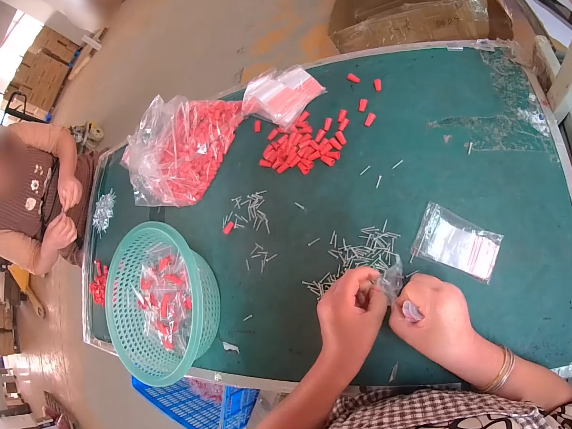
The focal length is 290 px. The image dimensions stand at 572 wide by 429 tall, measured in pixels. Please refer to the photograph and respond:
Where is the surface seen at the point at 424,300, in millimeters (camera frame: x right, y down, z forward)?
(136, 83, 257)

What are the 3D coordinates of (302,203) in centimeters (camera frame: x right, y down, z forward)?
(2.5, -1.7, 45.4)

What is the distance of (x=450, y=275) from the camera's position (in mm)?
336

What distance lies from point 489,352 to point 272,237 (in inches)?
13.83

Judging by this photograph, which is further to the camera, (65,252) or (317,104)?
(65,252)

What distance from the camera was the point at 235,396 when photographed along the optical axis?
3.213 ft

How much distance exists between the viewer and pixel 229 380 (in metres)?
0.440

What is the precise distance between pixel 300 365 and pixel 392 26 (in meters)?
0.998

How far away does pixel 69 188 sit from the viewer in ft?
2.176

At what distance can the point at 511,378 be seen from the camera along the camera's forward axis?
218 millimetres

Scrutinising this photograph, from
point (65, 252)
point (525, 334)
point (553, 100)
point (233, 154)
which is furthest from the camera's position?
point (65, 252)

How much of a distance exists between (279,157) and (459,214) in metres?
0.295

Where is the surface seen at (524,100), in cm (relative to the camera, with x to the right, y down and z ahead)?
(37.8, -20.9, 33.9)

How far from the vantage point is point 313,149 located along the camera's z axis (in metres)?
0.465

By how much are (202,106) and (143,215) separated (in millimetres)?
279

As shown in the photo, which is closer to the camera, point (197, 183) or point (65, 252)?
point (197, 183)

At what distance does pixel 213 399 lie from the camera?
1.241 metres

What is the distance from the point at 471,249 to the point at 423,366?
17.1 centimetres

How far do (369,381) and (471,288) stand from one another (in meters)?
0.191

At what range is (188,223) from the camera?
57.1cm

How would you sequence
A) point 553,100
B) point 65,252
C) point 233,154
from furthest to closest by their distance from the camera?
point 65,252
point 233,154
point 553,100

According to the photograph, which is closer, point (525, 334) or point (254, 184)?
point (525, 334)

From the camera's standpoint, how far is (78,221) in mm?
817
